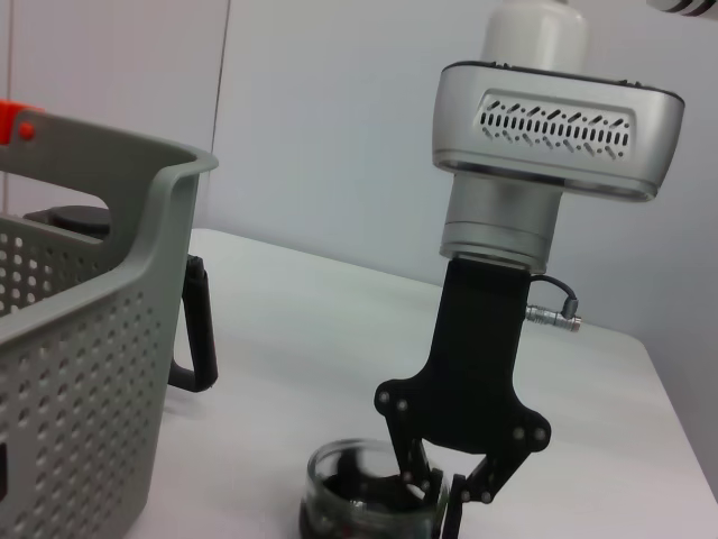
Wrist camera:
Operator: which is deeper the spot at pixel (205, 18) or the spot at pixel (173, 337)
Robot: The spot at pixel (205, 18)
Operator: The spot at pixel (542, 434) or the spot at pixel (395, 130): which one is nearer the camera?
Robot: The spot at pixel (542, 434)
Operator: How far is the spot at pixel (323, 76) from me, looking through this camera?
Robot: 33.4 in
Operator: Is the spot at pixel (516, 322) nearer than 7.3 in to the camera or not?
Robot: No
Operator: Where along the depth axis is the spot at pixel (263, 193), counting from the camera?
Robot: 35.8 in
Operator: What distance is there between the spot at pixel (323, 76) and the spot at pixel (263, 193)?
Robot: 6.8 in
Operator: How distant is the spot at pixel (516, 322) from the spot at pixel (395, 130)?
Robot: 22.0 in
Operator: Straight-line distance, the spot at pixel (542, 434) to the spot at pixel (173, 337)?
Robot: 7.3 in
